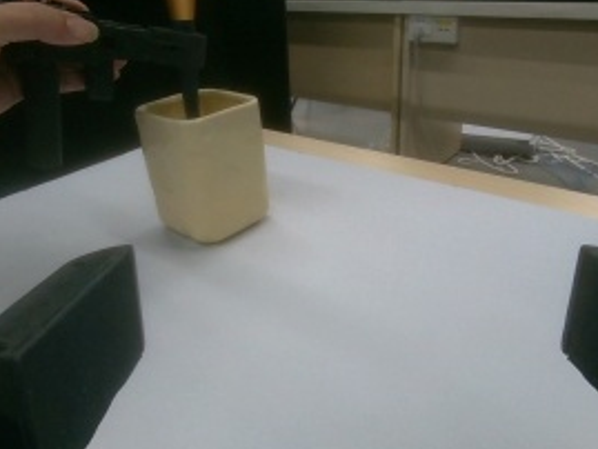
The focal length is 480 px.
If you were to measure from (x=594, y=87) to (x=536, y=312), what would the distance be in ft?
4.609

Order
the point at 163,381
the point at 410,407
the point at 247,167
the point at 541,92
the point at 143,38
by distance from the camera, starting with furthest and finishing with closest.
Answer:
the point at 541,92, the point at 247,167, the point at 143,38, the point at 163,381, the point at 410,407

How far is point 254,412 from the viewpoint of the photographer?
257mm

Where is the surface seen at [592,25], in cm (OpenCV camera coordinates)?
(82.9, -56.2, 135.2)

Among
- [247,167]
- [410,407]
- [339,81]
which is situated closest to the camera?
[410,407]

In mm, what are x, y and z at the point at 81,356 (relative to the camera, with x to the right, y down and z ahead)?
(-32, 20, 72)

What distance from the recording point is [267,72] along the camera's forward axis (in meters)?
1.590

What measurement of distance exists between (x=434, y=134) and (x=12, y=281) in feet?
6.280

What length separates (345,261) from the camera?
379 mm

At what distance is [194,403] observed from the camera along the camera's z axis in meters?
0.266

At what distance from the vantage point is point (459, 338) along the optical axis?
11.64 inches

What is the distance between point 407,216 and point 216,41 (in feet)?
3.741

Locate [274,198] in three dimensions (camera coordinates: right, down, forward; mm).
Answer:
(-24, -25, 483)

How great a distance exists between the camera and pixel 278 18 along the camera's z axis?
5.155ft

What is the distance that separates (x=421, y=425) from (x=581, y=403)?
86 mm

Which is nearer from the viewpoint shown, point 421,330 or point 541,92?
point 421,330

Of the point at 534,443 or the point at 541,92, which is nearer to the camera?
the point at 534,443

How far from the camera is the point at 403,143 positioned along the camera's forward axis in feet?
6.164

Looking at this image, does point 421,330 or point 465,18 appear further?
point 465,18

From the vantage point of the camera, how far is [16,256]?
412mm

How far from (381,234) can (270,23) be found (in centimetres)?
130.8

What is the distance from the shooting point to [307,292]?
0.347 m

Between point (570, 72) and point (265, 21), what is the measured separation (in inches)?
37.07
